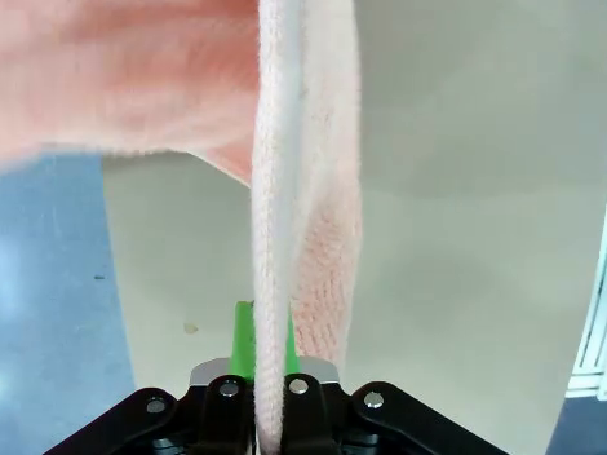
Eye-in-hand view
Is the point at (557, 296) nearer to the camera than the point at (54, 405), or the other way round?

That's the point at (557, 296).

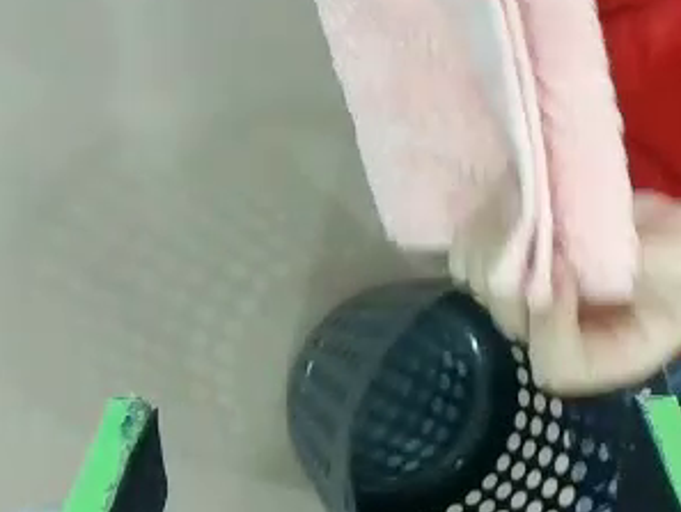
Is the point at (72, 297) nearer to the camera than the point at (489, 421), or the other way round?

That's the point at (72, 297).

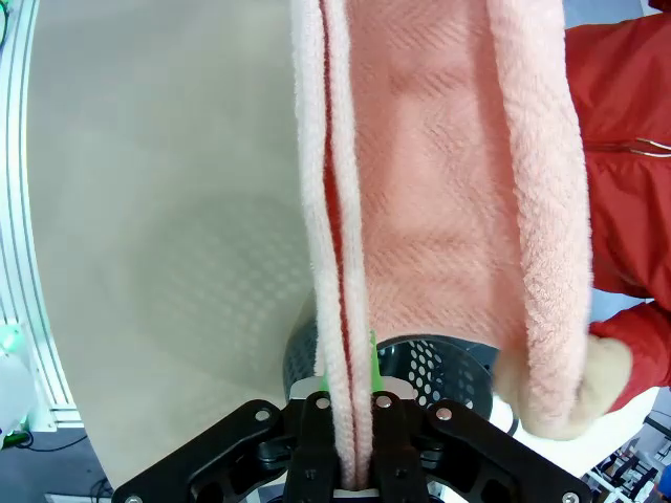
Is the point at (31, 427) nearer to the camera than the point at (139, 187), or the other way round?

That's the point at (139, 187).

